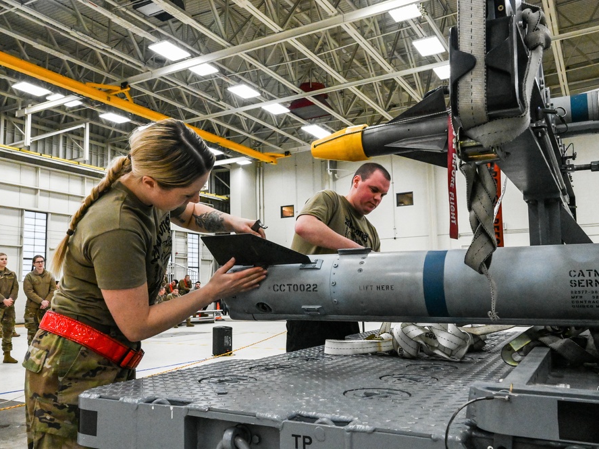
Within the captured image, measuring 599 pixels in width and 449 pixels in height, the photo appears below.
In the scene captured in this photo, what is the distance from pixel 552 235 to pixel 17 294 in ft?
27.2

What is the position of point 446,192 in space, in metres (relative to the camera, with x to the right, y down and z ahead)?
(4.75, -1.05, 16.40)

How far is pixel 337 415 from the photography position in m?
1.20

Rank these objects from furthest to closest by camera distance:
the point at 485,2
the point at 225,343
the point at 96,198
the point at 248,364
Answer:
the point at 225,343 > the point at 248,364 > the point at 96,198 > the point at 485,2

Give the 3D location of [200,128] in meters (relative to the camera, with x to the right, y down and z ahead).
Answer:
(-3.29, -3.17, 16.58)

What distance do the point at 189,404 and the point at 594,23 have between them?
44.3 feet

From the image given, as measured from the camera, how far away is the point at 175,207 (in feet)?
5.97

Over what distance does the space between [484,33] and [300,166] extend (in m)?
17.9

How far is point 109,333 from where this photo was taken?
1724mm

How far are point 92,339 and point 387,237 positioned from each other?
16225 millimetres

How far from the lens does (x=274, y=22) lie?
32.8ft

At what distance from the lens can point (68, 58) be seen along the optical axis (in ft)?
36.8

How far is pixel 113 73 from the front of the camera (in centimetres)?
1373

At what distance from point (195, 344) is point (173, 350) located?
1048 mm

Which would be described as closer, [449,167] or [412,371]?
[412,371]

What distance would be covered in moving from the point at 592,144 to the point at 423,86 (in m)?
5.15

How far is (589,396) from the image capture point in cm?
98

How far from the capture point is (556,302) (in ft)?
5.77

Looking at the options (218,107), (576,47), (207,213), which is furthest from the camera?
(218,107)

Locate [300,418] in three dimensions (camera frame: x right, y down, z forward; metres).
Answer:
(0.00, 0.47, 1.21)

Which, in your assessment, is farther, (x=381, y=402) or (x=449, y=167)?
(x=449, y=167)

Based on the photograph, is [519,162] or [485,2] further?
[519,162]

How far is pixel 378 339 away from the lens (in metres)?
2.55
